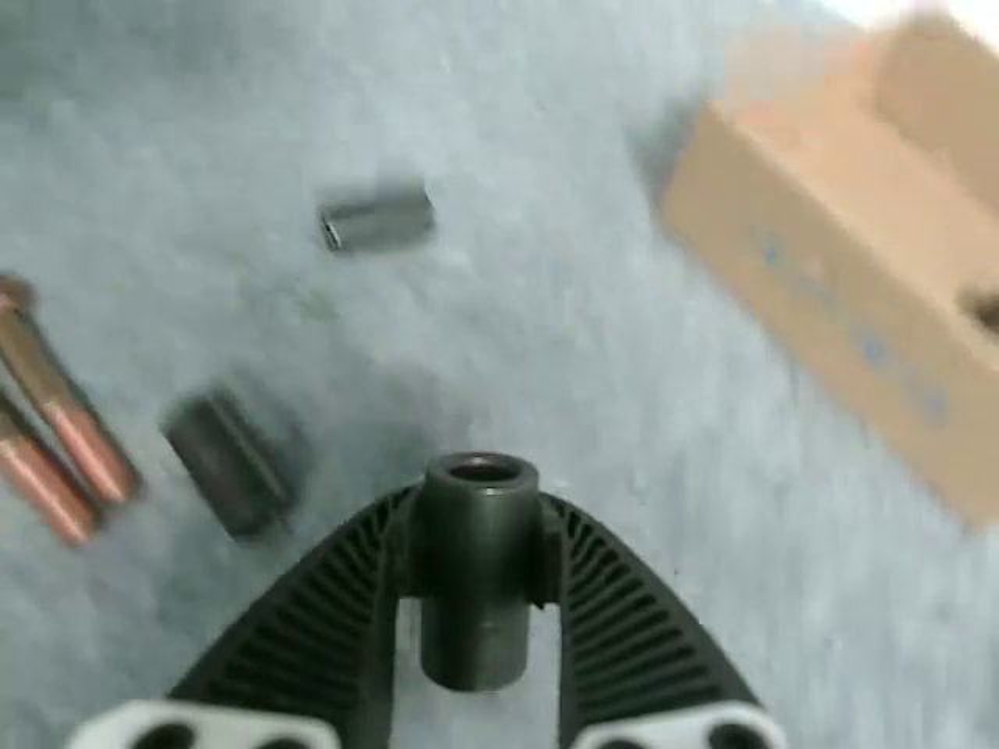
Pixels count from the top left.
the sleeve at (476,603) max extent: 4 centimeters
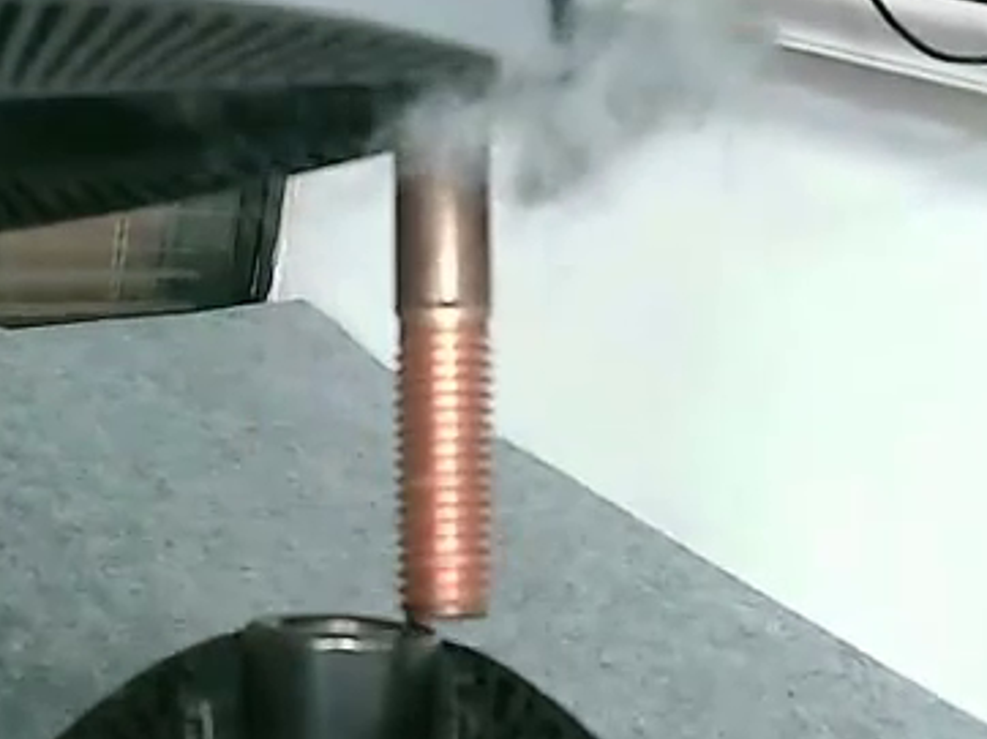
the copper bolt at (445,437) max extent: 5 centimeters
